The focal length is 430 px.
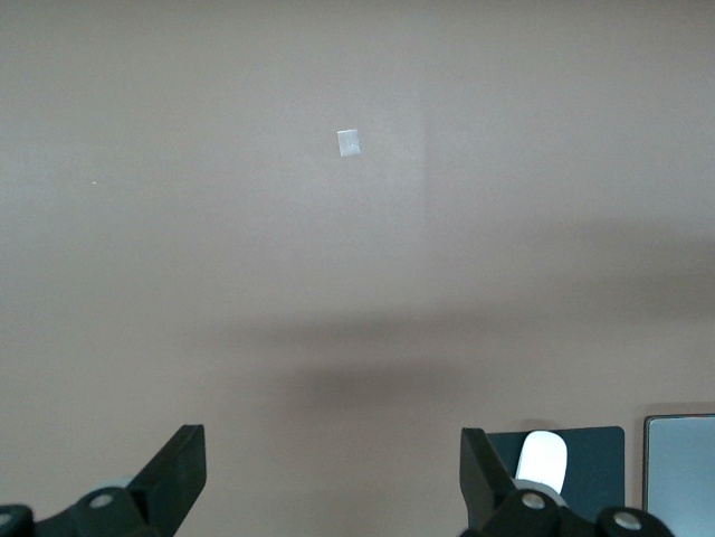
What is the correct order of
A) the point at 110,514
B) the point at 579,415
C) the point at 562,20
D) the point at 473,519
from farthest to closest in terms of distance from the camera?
the point at 579,415, the point at 562,20, the point at 473,519, the point at 110,514

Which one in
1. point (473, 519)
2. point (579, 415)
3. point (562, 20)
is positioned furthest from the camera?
point (579, 415)

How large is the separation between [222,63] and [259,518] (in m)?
0.592

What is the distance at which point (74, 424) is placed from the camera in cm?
57.9

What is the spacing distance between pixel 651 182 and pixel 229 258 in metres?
0.528

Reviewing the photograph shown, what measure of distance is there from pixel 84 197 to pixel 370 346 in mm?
408

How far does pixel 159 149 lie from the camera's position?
0.532 m

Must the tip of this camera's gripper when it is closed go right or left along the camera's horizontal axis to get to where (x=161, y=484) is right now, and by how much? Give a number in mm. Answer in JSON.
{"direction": "left", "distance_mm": 45}

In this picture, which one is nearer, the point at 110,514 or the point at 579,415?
the point at 110,514

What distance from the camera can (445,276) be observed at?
1.779 feet

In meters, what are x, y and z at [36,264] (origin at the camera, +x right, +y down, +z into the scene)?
(-0.419, -0.011, 0.553)

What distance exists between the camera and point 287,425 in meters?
0.571

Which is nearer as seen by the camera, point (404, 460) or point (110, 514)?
point (110, 514)

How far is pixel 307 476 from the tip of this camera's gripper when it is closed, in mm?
468

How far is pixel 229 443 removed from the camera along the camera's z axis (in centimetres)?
57.6

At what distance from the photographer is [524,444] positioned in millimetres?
553

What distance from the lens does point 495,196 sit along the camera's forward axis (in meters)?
0.529

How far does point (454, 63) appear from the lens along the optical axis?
1.676 ft

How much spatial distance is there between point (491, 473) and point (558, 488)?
528mm

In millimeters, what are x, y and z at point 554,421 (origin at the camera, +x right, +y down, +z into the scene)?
(252, 192, 560)

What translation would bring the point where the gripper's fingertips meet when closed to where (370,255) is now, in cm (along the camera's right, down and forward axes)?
(2.2, -8.4, 37.7)

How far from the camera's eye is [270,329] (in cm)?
55.6

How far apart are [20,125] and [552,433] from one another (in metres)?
0.771

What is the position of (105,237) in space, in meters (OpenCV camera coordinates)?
(-0.325, -0.045, 0.547)

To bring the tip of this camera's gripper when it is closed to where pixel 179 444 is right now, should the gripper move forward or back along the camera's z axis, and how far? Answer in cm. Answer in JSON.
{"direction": "back", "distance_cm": 3.0}

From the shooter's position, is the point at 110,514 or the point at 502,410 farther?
the point at 502,410

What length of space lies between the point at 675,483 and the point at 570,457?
138 millimetres
